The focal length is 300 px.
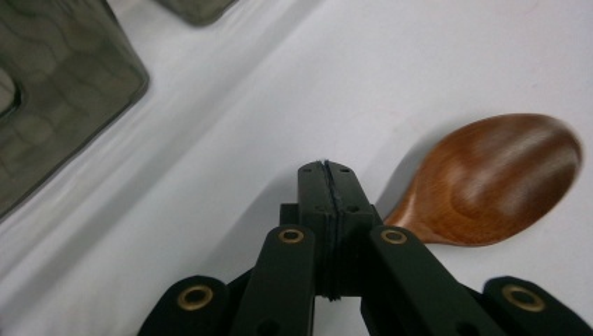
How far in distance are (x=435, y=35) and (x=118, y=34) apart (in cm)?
13.9

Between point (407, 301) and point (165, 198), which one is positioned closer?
point (407, 301)

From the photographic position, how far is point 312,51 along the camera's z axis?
0.14 m

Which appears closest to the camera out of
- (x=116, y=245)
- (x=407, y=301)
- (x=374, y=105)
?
(x=407, y=301)

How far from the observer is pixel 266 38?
14.3 cm

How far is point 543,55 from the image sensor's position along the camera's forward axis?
0.488 ft

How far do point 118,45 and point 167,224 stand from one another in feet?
0.21

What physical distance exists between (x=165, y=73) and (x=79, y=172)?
0.176 ft

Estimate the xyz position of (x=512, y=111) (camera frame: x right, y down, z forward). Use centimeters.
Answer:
(9.8, -2.6, 13.7)

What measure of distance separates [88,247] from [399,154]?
0.407ft

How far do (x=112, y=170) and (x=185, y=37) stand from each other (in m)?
0.07

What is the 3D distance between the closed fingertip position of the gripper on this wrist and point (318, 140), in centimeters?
2.3

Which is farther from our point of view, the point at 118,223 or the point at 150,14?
the point at 150,14

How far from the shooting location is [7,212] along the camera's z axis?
0.339 feet

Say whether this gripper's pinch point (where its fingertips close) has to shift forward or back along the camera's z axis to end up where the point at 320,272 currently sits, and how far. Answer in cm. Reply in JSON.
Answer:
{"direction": "back", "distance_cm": 3.7}

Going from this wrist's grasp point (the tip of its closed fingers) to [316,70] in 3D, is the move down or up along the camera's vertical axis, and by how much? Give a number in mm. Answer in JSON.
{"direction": "up", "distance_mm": 52}

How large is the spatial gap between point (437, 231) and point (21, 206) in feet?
0.49

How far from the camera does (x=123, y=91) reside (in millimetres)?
114

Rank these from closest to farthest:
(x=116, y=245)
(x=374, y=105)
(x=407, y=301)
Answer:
(x=407, y=301) → (x=116, y=245) → (x=374, y=105)

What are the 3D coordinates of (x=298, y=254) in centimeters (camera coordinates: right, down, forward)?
(0.0, 1.7, 6.2)

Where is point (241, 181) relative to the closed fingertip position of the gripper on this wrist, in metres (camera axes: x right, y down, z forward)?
(-0.031, -0.002, 0.006)

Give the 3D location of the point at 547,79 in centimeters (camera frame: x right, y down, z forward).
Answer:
(12.0, -4.3, 14.4)

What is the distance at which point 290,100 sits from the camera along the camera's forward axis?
13.3 cm

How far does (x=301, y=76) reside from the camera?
137 mm

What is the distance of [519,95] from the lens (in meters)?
0.14

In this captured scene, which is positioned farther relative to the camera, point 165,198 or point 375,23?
point 375,23

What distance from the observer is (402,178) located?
0.407 feet
